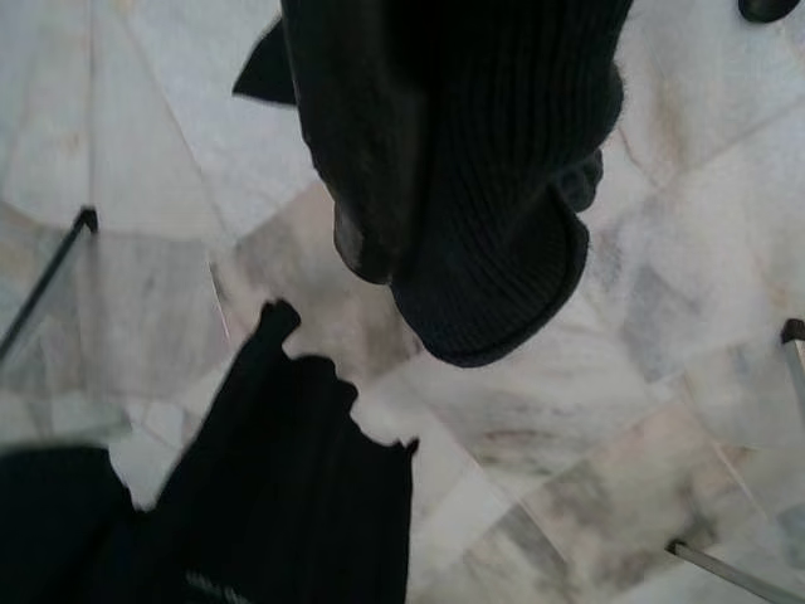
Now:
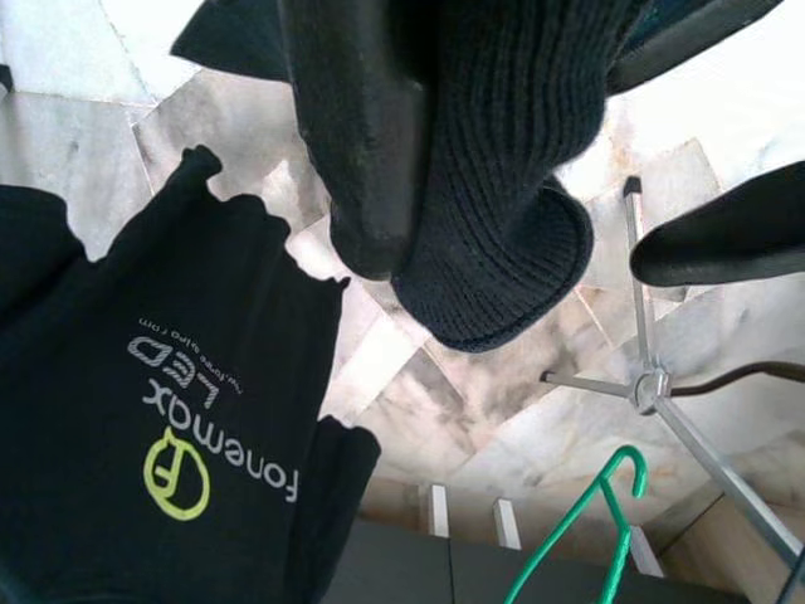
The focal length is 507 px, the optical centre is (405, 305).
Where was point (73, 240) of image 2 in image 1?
[118, 489]
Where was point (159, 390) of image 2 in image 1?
out of view
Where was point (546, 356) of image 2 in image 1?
[675, 523]
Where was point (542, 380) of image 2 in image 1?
[669, 551]
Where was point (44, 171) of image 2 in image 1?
[119, 307]
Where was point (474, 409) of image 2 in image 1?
[582, 577]
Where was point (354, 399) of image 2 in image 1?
[435, 556]
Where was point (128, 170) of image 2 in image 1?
[203, 307]
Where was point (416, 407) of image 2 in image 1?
[510, 569]
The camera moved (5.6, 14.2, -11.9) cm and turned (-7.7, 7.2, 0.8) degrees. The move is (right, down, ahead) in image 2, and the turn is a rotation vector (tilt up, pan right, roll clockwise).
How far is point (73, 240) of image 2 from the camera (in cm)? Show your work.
Match in image 1: (118, 489)
Lens distortion: small
Corrected for the turn = (118, 489) rotated by (7.7, -7.2, -0.8) degrees = (44, 431)
Shift in y = 431 − 240 = 191 px
Pixels from centre = 431 − 305 = 126 px
Depth = (focal length × move down − pixels from centre × move ahead) ÷ shift = (507 × 14.2 − 126 × (-11.9)) ÷ 191 = (7199.4 − (-1499.4)) ÷ 191 = 8698.8 ÷ 191 = 45.5 cm
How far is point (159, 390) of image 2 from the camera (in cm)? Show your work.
Match in image 1: out of view, so can't triangulate
Depth ≈ 43.1 cm
